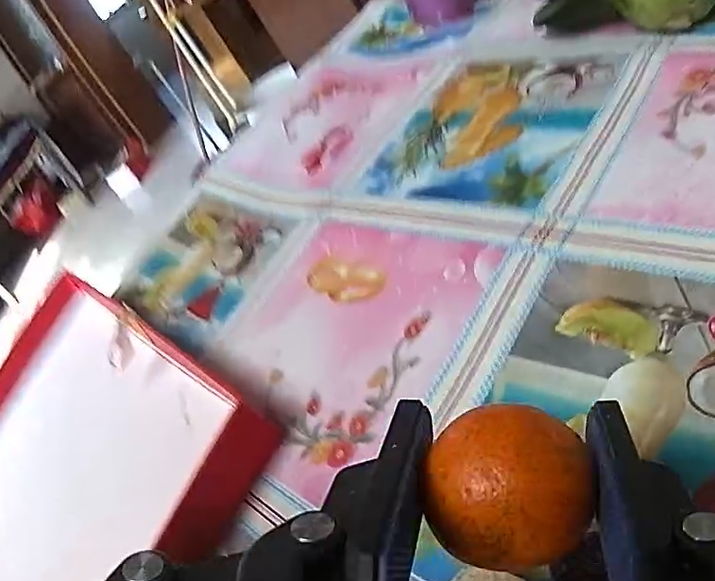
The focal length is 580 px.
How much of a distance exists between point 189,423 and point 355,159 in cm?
18.1

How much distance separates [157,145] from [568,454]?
151.51 inches

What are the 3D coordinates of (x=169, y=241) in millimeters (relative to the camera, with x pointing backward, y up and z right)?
(-397, 33, -135)

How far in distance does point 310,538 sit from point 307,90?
418 mm

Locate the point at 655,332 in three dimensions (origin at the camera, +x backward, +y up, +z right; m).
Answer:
(-0.168, -0.014, 0.094)

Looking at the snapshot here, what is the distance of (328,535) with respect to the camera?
0.080 meters

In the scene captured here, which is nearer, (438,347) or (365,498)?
(365,498)

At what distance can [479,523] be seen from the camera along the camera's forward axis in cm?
9.4

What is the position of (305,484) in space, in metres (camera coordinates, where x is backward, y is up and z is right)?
(-0.211, -0.072, -0.022)

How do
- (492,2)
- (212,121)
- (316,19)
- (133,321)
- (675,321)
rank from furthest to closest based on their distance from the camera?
1. (212,121)
2. (316,19)
3. (492,2)
4. (133,321)
5. (675,321)

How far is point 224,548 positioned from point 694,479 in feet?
0.567

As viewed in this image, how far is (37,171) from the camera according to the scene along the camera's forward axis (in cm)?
376.2

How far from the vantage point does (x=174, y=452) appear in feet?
0.846

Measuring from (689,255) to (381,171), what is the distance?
184 mm

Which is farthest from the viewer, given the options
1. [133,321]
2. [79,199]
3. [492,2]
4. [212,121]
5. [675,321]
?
[79,199]

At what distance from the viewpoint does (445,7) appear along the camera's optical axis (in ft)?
1.376

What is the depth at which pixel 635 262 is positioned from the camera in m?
0.189

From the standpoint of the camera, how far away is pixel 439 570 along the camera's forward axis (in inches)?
6.33

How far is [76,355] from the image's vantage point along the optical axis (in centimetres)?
36.4

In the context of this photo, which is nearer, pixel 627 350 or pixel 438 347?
pixel 627 350

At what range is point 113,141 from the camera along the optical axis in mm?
3741

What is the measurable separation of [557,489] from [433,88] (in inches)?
12.30

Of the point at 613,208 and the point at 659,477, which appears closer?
the point at 659,477
